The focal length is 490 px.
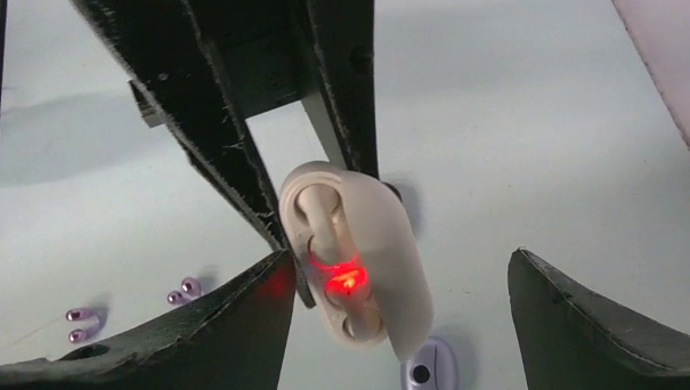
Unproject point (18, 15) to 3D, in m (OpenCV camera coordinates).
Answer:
(-0.363, -0.202, 0.598)

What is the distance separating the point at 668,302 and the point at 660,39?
0.301 m

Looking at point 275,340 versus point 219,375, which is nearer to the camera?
point 219,375

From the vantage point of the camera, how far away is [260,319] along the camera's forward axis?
0.115 m

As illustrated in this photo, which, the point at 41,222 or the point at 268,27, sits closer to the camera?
the point at 268,27

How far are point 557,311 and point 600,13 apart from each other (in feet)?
1.993

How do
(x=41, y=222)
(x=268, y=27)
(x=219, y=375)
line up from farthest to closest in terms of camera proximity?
(x=41, y=222), (x=268, y=27), (x=219, y=375)

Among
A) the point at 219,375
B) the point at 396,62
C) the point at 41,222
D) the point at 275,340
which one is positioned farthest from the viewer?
the point at 396,62

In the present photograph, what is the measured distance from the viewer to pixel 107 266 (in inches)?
18.67

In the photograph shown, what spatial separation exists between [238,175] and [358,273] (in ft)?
0.150

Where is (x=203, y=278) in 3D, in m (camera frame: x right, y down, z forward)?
(-0.127, 0.077, 0.465)

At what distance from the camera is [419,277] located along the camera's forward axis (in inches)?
5.63

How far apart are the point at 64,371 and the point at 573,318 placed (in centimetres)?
8.1

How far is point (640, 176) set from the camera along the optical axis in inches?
19.18

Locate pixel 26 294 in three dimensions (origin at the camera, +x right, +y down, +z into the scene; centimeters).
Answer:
(-28.0, 8.9, 46.7)

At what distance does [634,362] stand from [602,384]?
12 millimetres

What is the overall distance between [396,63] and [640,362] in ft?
1.707

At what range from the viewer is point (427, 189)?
49.1cm

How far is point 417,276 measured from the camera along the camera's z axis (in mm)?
142

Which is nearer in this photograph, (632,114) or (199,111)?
(199,111)

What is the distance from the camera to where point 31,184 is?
0.512 m

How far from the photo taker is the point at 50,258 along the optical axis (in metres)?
0.480

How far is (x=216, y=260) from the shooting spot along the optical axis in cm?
47.1
